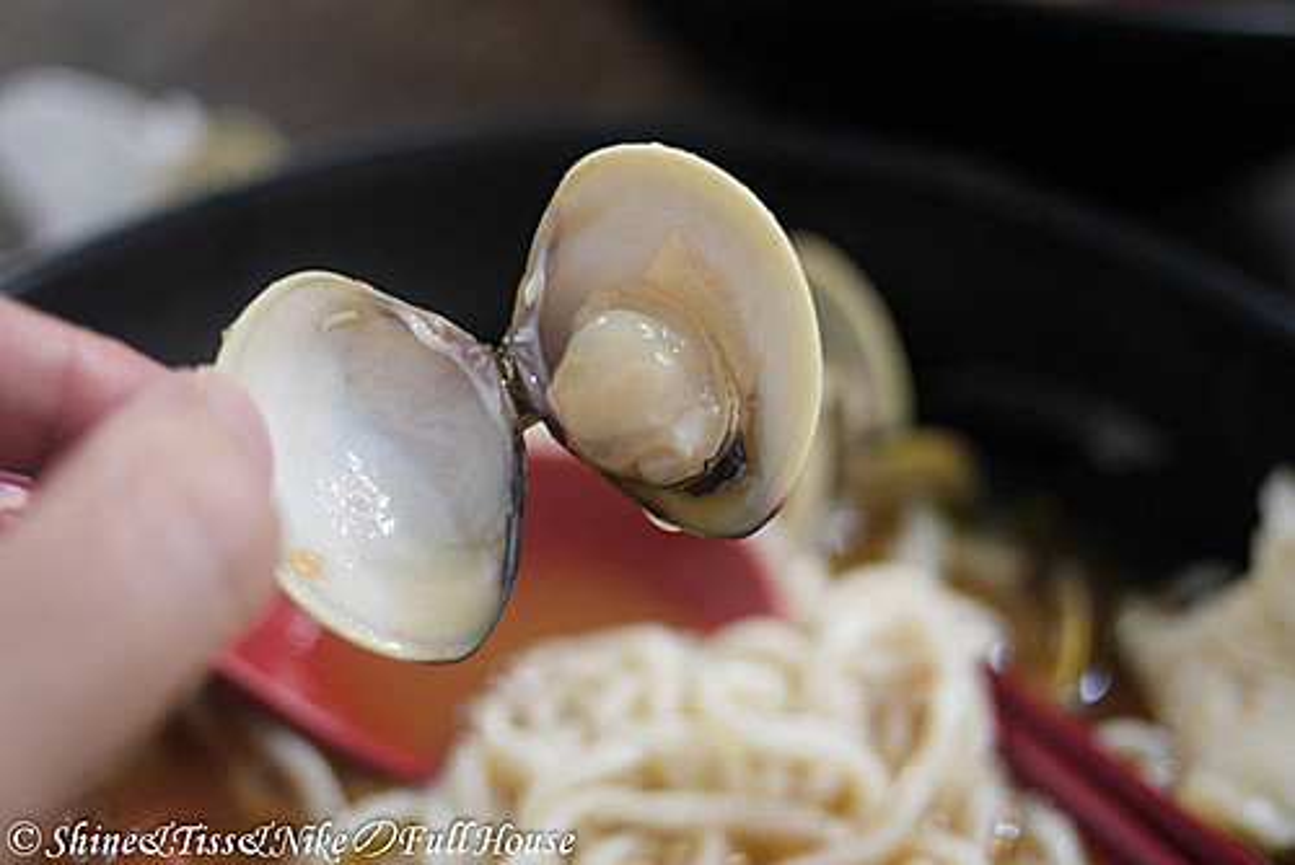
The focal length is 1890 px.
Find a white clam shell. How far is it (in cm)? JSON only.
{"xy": [384, 464], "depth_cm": 18.8}
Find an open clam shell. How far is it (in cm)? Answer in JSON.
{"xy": [581, 358], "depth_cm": 18.8}
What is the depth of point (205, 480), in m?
0.144
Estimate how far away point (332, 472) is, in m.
0.183
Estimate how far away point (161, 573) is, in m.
0.142
